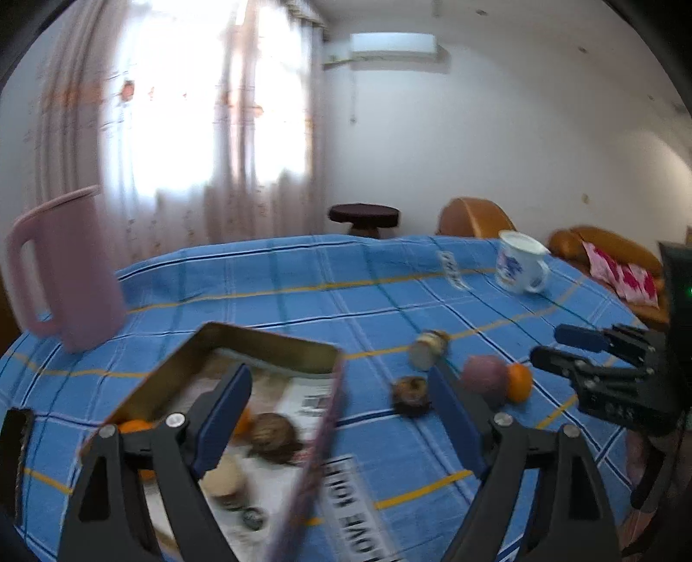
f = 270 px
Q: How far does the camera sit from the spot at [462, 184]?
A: 2.153 m
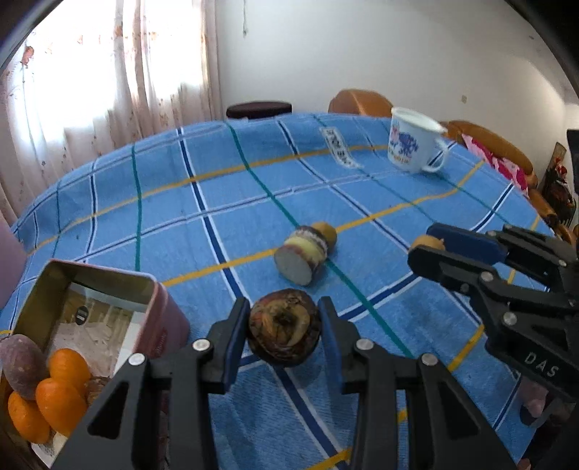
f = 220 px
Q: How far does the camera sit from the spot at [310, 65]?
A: 1.683 m
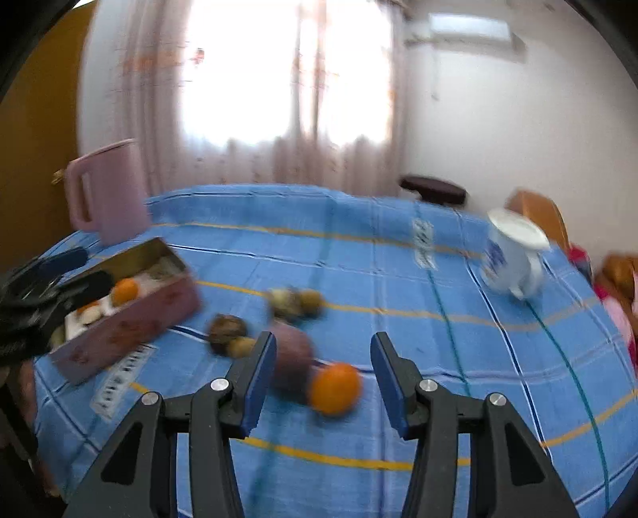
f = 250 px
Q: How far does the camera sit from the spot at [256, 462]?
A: 0.122 m
